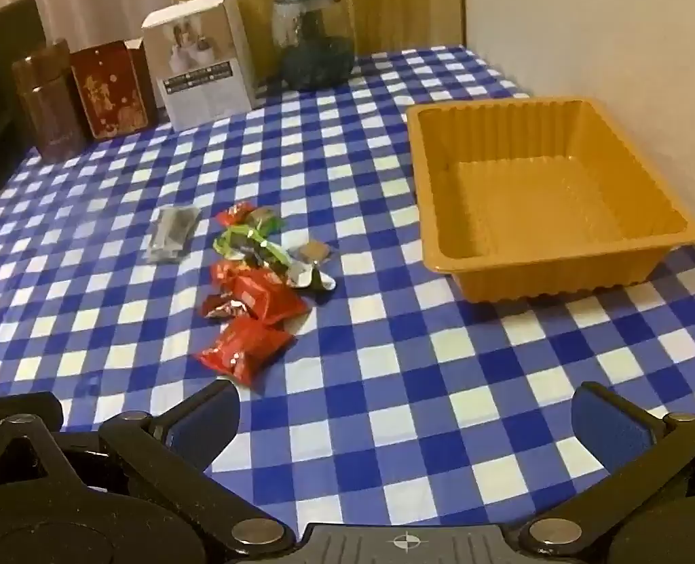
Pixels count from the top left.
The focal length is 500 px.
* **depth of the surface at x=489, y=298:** 37.9 cm
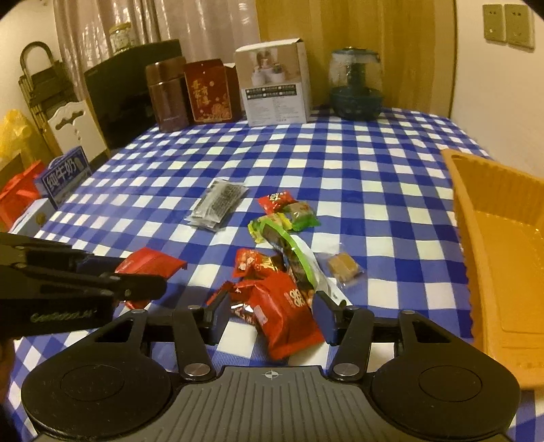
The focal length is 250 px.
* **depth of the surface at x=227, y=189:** 31.5 cm
